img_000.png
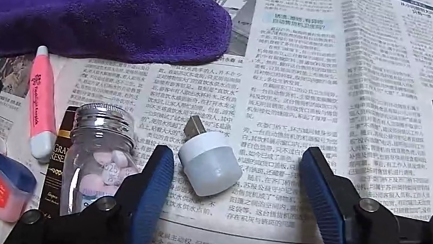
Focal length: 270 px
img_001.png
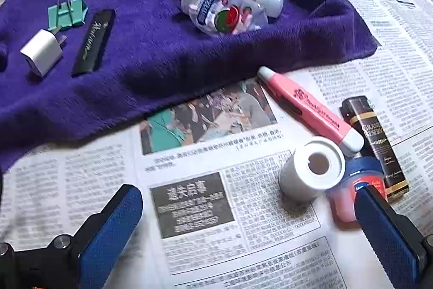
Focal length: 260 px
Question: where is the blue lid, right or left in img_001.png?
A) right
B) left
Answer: A)

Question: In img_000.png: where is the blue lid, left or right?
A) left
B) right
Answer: A)

